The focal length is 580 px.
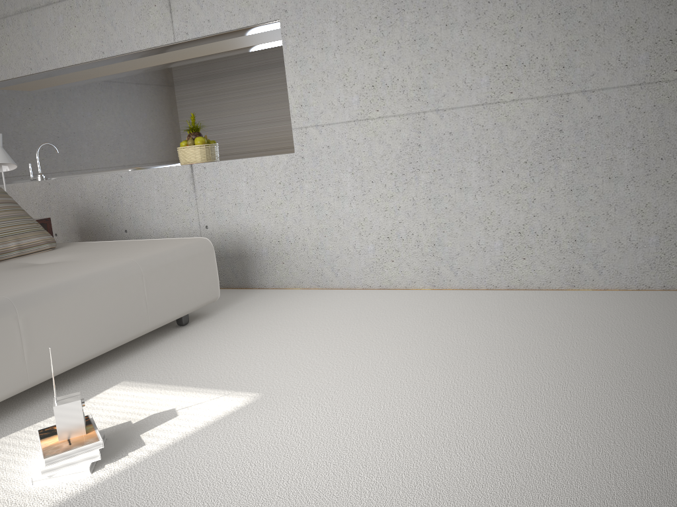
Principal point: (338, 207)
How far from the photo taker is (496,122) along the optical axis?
11.9ft

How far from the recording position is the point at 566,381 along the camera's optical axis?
7.61 feet

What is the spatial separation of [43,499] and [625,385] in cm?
209

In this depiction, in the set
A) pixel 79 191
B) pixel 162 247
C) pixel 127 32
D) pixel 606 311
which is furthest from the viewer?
pixel 79 191

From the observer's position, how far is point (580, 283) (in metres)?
3.56

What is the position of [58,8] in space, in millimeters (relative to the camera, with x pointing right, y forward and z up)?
(-2393, 4995, 1699)

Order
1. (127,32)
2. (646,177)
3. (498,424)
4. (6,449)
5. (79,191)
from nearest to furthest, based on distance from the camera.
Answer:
(498,424)
(6,449)
(646,177)
(127,32)
(79,191)

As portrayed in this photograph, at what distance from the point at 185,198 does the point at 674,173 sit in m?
3.43

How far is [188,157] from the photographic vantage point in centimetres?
497

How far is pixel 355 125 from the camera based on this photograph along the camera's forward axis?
158 inches

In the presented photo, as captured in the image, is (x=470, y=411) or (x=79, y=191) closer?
(x=470, y=411)

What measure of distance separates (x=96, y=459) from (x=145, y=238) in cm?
309

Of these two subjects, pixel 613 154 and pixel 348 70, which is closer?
pixel 613 154

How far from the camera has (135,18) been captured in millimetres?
4673

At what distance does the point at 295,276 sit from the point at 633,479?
2.98 m

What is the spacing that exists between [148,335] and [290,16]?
2.34m

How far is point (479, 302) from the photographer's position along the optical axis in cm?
352

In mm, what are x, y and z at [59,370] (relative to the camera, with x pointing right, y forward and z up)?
(-1319, 2766, -773)

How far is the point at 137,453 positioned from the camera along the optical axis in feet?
6.91

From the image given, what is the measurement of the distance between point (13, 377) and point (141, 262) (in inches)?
36.4

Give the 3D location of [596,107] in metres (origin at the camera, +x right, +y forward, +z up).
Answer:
(1.49, 3.39, 0.58)

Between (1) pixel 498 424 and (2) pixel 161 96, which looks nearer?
(1) pixel 498 424

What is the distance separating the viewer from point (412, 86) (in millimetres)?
3819
